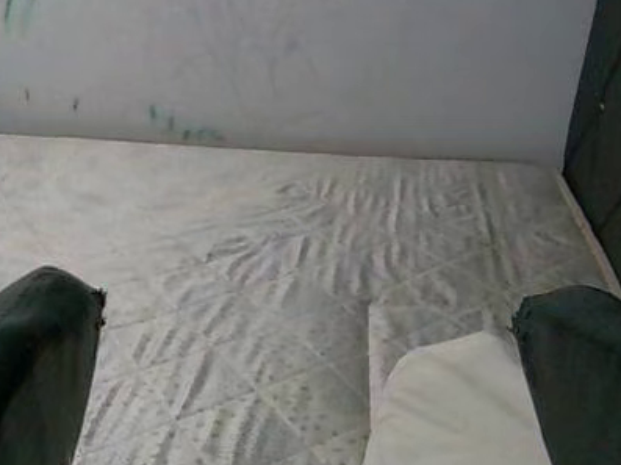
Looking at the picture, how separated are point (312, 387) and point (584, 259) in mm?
448

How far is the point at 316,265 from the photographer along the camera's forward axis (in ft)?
2.906

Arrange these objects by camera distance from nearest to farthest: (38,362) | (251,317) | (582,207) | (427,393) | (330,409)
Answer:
(38,362)
(427,393)
(330,409)
(251,317)
(582,207)

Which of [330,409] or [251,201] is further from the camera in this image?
[251,201]

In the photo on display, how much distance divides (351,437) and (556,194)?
636mm

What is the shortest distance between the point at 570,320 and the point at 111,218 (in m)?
0.982

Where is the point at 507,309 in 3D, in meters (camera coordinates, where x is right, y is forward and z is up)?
(0.239, 0.799, -0.095)

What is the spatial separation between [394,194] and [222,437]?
58.9cm

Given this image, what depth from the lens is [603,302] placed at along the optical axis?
3.65 inches

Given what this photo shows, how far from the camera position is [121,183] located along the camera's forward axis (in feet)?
3.703

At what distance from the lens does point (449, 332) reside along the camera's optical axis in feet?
2.489

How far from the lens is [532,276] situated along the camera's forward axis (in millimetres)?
860

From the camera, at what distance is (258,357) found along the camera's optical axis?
0.710m

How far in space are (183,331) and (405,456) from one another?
0.366 m

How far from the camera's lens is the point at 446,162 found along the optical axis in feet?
3.955

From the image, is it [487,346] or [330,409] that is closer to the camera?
[487,346]

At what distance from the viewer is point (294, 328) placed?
0.761 metres

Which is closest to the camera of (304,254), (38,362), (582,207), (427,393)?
(38,362)

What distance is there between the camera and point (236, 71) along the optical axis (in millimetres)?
1258

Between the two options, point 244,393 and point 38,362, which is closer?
point 38,362

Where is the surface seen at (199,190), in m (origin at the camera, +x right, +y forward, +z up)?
(-0.194, 1.108, 0.072)

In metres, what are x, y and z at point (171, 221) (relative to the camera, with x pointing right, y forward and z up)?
(-0.221, 1.003, 0.016)

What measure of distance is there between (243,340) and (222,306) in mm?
76
